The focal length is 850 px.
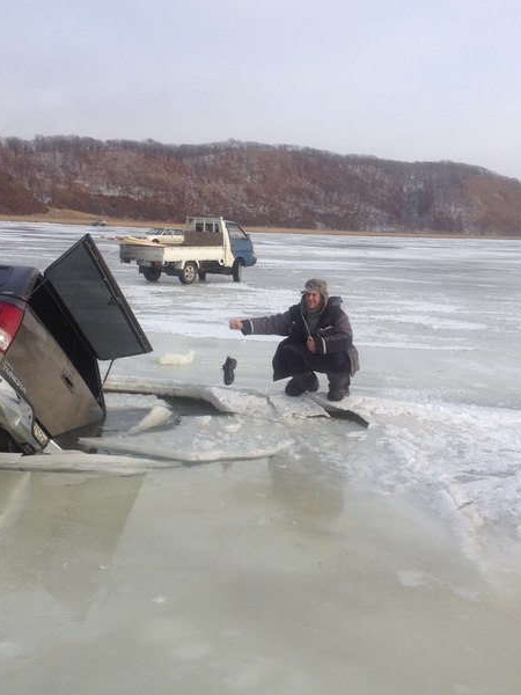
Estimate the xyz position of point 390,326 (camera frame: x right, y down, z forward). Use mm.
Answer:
(1931, -318, 12536)

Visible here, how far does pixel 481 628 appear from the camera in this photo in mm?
3144

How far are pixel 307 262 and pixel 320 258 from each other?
121 inches

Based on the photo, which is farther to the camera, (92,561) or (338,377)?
(338,377)

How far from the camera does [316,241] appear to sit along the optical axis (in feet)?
196

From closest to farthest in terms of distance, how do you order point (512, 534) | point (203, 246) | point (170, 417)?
point (512, 534) → point (170, 417) → point (203, 246)

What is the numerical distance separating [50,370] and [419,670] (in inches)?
120

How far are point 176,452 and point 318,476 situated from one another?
91 centimetres

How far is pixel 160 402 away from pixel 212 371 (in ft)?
5.59

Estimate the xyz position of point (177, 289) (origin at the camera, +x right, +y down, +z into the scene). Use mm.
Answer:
(-1860, -1314, 19035)

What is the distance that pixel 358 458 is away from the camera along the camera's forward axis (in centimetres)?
546

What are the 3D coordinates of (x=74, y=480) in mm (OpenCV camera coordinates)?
(-1038, 741, 4724)

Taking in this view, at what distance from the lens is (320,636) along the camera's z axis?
3016 mm

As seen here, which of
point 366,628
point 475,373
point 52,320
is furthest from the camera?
point 475,373

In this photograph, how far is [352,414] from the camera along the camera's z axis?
6470mm

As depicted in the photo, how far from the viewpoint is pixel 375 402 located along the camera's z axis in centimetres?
684

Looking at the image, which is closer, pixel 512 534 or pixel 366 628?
pixel 366 628

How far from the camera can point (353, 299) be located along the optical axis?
54.9ft

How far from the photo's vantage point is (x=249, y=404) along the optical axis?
6.61 metres

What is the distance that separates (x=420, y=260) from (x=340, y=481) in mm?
32588

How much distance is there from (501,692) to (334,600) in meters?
0.80

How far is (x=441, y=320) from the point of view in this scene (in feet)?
44.7
